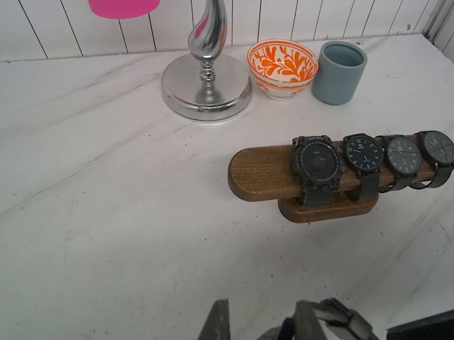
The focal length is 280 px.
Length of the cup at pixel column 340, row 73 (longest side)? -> 10.1 centimetres
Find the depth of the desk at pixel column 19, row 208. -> 30.4 centimetres
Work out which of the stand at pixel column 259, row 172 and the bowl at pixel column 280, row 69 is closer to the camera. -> The stand
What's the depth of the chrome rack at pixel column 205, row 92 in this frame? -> 41.9 centimetres
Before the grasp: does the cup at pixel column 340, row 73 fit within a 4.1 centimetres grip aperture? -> No
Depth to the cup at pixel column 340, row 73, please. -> 42.3 centimetres
